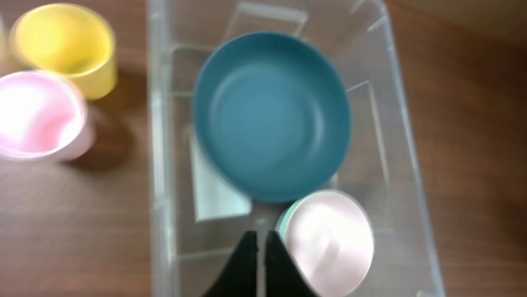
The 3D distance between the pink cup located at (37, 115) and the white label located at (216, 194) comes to two hundred twelve millimetres.
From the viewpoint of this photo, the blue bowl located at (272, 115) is three hundred sixty-seven millimetres away.
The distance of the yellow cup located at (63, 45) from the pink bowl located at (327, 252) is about three hundred ninety-seven millimetres.
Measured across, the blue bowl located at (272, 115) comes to one hundred ninety-three millimetres.
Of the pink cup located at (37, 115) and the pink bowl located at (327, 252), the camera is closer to the pink cup.
